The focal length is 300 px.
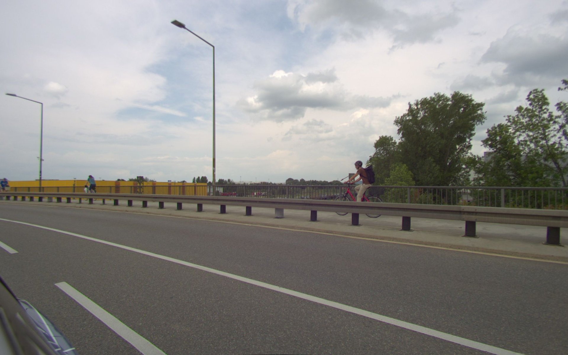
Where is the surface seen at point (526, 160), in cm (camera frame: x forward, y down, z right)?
(3102, -160, 2591)

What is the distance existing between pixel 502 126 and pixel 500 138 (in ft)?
10.1

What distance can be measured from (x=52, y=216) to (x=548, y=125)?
36.9 m

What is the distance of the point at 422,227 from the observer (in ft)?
24.0

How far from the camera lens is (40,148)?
2678 cm

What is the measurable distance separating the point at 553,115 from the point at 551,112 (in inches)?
26.6

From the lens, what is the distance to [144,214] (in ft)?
40.3

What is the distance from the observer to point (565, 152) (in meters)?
27.7

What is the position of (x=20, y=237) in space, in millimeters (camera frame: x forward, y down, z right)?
(7712, 1559, -6757)

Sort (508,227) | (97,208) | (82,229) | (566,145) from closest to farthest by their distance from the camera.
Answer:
(508,227)
(82,229)
(97,208)
(566,145)

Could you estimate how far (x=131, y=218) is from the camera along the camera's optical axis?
452 inches

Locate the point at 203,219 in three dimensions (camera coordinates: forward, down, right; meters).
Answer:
(10.29, 1.48, -2.64)

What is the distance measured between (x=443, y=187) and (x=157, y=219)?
9.67 m

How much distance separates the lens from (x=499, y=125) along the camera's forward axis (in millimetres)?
32411

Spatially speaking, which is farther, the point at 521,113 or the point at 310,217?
the point at 521,113

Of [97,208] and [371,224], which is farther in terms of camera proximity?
[97,208]

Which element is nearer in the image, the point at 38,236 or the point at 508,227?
the point at 508,227

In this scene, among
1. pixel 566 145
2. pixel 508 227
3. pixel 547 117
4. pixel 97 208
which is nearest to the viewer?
pixel 508 227

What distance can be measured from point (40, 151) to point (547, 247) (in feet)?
112

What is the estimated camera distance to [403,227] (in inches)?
291

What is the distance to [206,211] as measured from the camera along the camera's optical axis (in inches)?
482

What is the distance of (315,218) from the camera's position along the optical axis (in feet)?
28.4

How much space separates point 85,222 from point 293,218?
743cm
